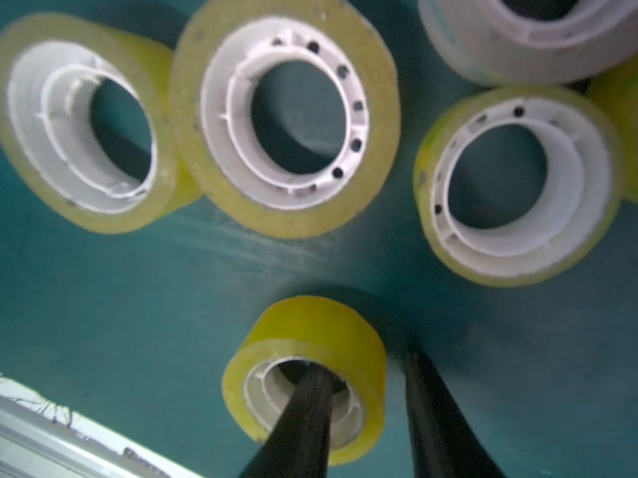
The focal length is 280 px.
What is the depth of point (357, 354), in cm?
7.8
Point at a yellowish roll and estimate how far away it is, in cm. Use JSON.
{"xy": [309, 328], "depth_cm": 7.8}
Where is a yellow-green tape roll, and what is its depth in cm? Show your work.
Location: (262, 25)
Edges: (173, 109), (399, 109)
Size in the image = 399 - 173 = 226 px
True size ≈ 5.1 cm
Depth = focal length * true size / size in the image = 280 * 5.1 / 226 = 6.3 cm
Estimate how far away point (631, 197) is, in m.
0.064
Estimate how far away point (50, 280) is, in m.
0.101
